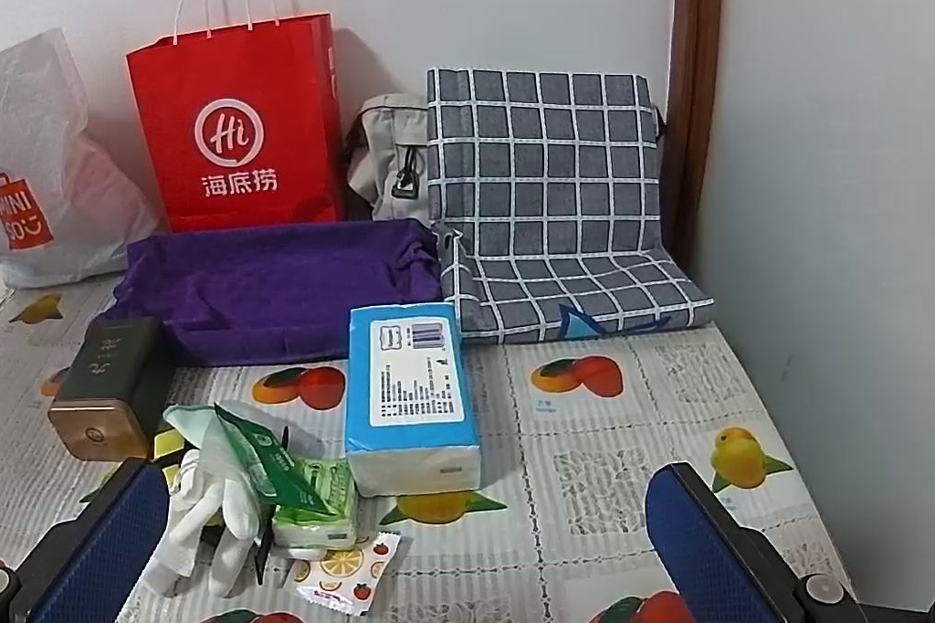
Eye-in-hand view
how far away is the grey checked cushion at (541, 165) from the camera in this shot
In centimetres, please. around 59.5 centimetres
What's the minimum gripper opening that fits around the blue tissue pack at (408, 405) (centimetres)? around 8.7 centimetres
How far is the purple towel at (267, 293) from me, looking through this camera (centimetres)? around 61.0 centimetres
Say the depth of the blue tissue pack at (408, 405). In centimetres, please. around 38.9 centimetres
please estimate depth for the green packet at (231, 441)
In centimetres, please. around 36.7 centimetres
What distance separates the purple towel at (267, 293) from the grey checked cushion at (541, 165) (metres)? around 0.334 metres
